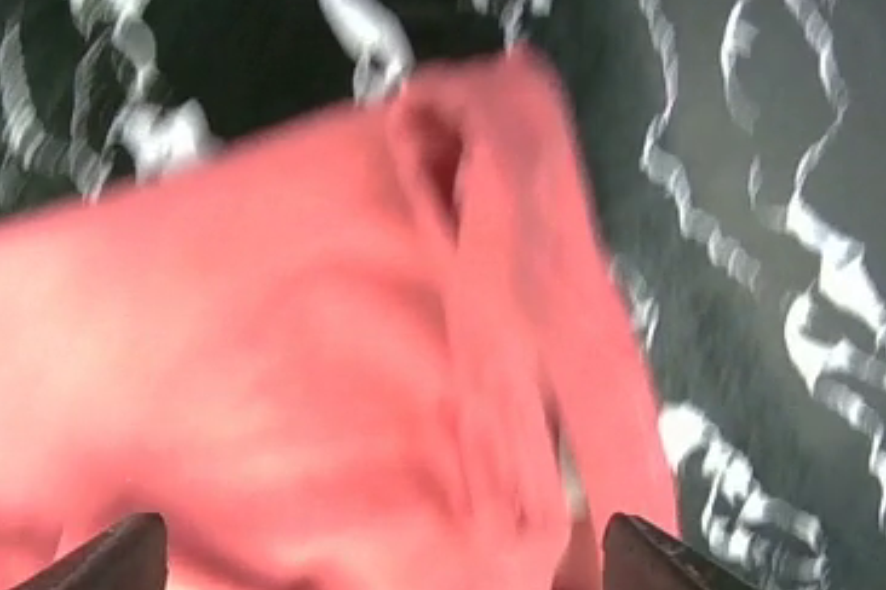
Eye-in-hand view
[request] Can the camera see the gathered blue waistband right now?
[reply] Nope.
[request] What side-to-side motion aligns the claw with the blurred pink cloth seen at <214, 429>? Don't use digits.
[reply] Five centimetres left.
